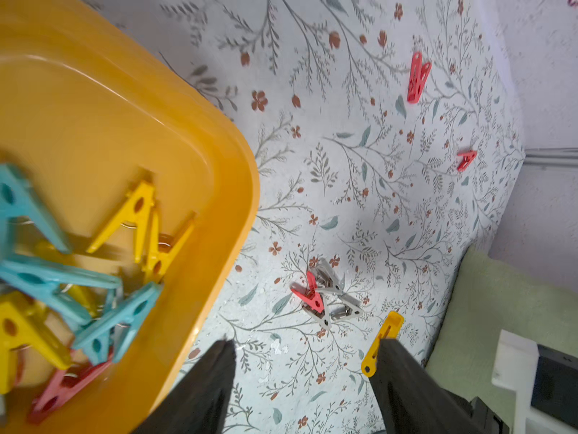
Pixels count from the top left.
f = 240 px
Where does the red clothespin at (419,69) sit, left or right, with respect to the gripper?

Right

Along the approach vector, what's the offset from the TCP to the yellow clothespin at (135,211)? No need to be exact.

About 9 centimetres

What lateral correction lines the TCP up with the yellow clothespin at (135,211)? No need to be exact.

Left: 12 centimetres

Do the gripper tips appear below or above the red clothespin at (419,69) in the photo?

Below

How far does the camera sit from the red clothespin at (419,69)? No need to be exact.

About 32 centimetres

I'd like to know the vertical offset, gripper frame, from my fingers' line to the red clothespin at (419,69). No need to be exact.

Up: 10 centimetres

